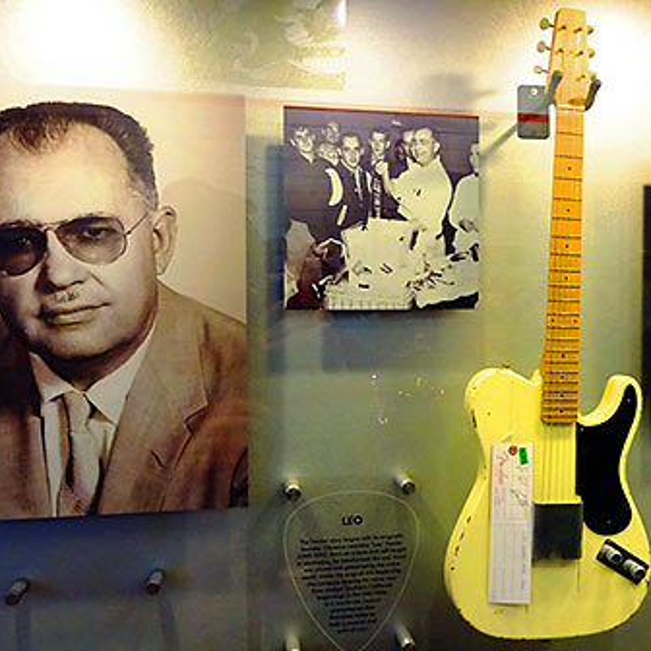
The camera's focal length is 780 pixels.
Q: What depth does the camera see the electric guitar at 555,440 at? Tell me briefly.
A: Roughly 1.196 meters.
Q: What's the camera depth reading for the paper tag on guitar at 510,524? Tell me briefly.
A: I'd say 1.190 meters.
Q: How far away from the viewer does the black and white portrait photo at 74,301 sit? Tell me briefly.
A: The camera is 1.170 meters from the black and white portrait photo at 74,301.
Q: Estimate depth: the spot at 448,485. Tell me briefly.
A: Roughly 1.301 meters.
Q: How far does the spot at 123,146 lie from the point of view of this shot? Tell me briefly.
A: Roughly 1.174 meters from the viewpoint.
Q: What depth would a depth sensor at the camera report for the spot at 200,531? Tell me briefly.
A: Somewhere near 1.246 meters.
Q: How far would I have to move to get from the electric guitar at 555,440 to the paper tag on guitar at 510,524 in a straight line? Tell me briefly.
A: 0.143 meters
